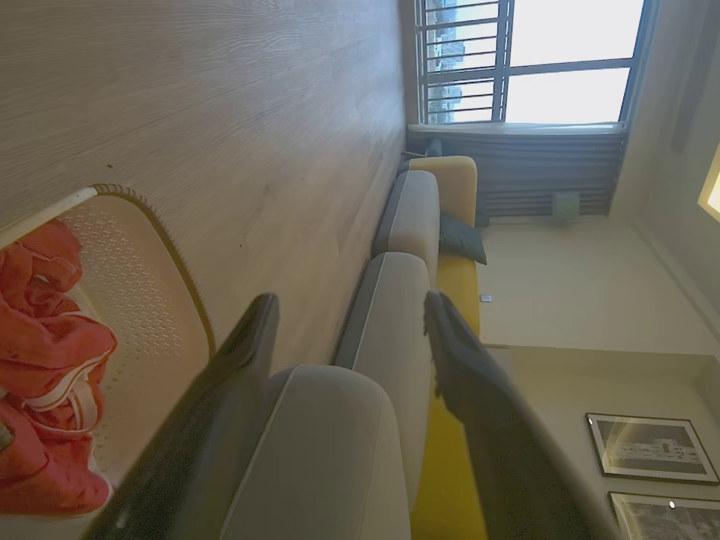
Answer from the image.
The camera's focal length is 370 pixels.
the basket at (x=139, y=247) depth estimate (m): 0.43
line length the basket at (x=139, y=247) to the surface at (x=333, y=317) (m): 1.15
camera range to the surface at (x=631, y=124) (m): 3.67
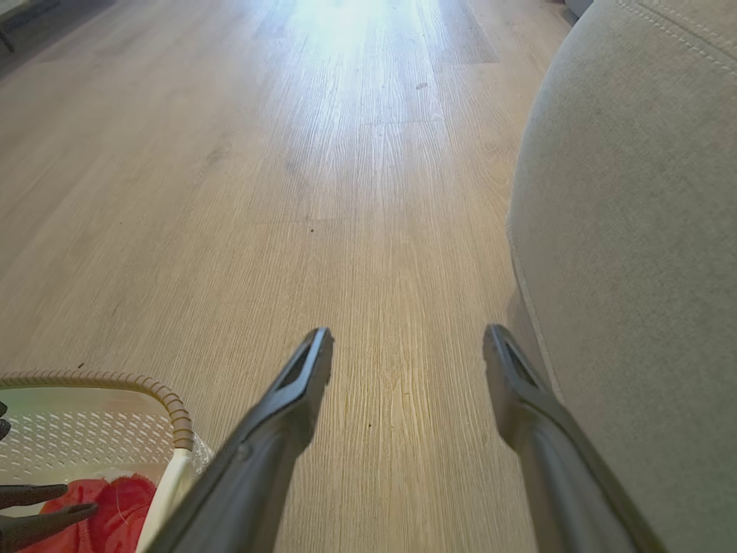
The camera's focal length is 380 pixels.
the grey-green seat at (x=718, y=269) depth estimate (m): 0.13
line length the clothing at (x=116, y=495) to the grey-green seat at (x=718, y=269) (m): 0.47
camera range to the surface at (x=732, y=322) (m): 0.12
